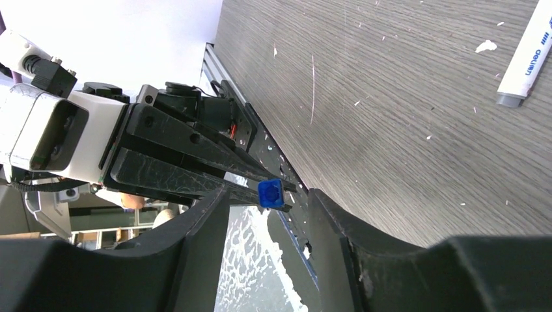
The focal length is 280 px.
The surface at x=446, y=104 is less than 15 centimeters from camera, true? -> No.
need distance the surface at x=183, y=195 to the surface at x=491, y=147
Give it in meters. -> Estimated: 0.205 meters.
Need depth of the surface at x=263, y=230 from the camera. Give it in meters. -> 0.415 meters, roughly.
